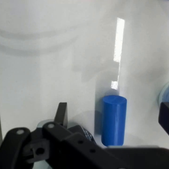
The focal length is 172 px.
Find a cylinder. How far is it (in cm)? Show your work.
Position in the image: (113, 122)
Opposite edges: (102, 120), (125, 121)
Size in pixels = sqrt((125 - 102)^2 + (121 - 120)^2) = 23 px
Actual size: about 3.1 cm
Depth = focal length * actual size / size in pixels = 172 * 3.1 / 23 = 23.2 cm
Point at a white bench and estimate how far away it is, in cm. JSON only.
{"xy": [44, 77], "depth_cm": 21.3}
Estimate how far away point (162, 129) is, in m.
0.273
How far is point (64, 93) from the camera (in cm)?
22.4
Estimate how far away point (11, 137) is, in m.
0.100
